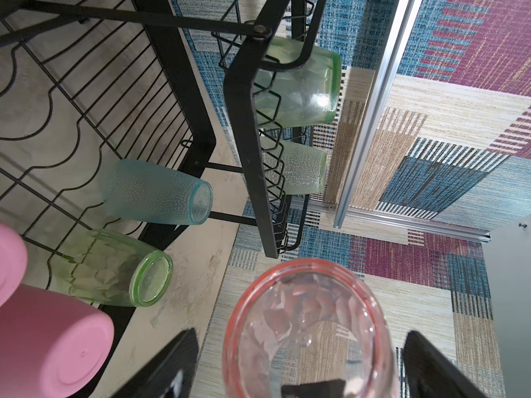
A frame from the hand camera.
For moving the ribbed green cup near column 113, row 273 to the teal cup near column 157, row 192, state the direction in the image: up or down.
up
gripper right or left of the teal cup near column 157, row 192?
right
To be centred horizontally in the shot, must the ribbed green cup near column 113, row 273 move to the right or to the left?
right
